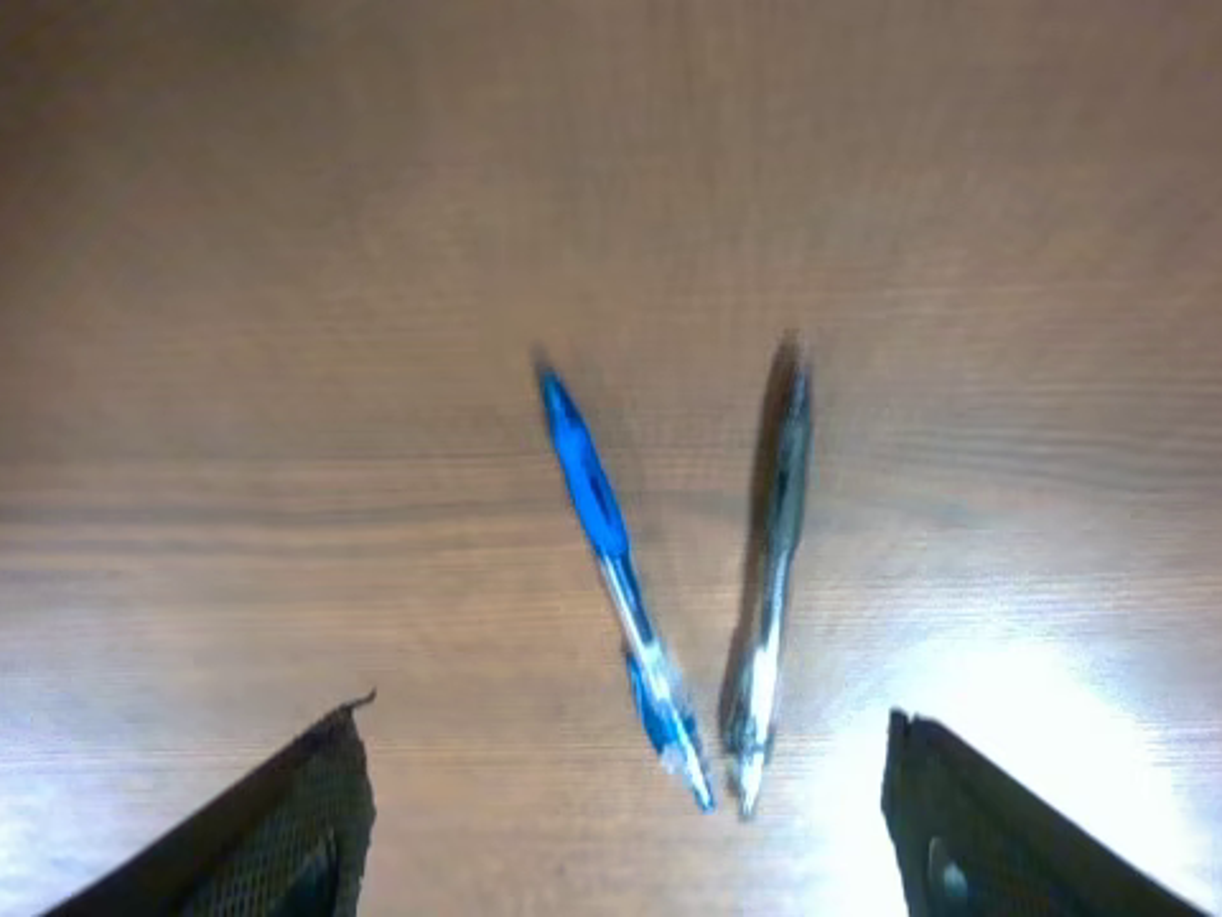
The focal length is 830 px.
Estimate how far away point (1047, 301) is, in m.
0.24
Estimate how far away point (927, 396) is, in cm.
24.7
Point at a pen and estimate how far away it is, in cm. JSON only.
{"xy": [655, 678], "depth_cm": 25.6}
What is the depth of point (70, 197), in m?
0.25
